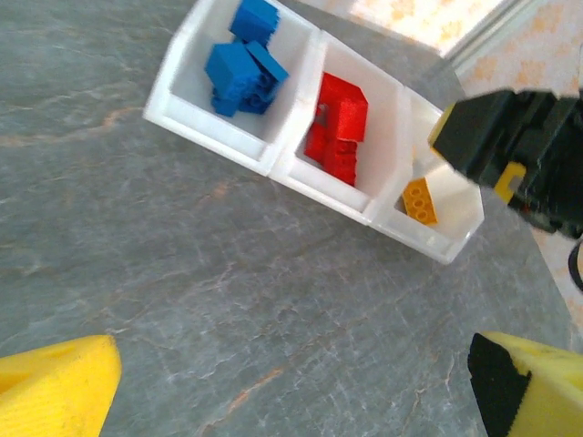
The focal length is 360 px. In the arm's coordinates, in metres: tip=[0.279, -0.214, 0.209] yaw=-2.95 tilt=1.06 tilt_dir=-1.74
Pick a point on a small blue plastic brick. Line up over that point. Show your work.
Small blue plastic brick: at (231, 68)
Where the gripper would land: (144, 391)
Error right in the image ≈ 0.015 m
Error up in the image ≈ 0.257 m
Image right, in the arm's axes = (cos(yaw), sin(yaw)) = (cos(-2.95), sin(-2.95)) = (-0.982, -0.190)
Image up, in the arm's axes = (-sin(yaw), cos(yaw)) = (0.190, -0.982)
Move = error right × image right + error up × image up = 0.015 × (-0.982, -0.190) + 0.257 × (0.190, -0.982) = (0.034, -0.255) m
Goal = tip + move = (0.279, -0.214) + (0.034, -0.255) = (0.313, -0.469) m
Distance to move = √(0.034² + (-0.255)²) = 0.257 m
Lined up to begin with (within 0.02 m)? 0.257 ≥ 0.02, so no
